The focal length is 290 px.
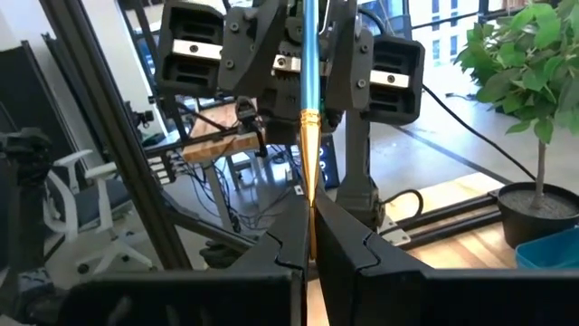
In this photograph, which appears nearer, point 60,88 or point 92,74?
point 92,74

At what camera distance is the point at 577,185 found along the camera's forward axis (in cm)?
194.3

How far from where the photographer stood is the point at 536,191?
0.511 metres

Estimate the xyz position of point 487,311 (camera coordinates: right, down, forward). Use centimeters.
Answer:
(2.4, 1.8, 3.5)

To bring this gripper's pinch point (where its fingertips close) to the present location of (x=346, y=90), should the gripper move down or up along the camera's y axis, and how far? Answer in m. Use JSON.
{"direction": "up", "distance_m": 0.060}

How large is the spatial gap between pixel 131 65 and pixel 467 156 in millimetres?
3731

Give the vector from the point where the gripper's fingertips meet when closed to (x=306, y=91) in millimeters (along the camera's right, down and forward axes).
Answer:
(-4, -45, 4)

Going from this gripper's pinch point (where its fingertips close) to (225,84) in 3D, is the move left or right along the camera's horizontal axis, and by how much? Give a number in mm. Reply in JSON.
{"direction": "left", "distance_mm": 50}

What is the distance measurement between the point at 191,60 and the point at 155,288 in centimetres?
19.3

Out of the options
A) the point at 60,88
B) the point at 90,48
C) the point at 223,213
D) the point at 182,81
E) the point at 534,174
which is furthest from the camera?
the point at 60,88

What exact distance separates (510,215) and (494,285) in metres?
0.618

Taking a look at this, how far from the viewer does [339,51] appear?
149mm

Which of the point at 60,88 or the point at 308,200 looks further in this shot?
the point at 60,88

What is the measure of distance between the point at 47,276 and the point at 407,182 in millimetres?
2367

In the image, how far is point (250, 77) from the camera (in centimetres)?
17.0

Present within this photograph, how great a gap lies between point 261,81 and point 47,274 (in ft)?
1.933

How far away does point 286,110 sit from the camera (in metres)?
0.221

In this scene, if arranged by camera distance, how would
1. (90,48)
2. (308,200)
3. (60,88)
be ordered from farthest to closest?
(60,88) → (90,48) → (308,200)

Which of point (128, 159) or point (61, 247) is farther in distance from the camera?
point (61, 247)

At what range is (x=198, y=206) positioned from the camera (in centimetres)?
173.7

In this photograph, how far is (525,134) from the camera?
2.724 meters

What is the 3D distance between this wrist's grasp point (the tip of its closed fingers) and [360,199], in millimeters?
444

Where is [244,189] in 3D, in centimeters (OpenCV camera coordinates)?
(-38.7, 26.2, 261.8)

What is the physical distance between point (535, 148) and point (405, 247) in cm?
265.8

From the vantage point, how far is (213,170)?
1573 mm

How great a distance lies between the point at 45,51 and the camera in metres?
3.275

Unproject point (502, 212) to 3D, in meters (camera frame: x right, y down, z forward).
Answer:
(0.398, 0.097, 0.541)
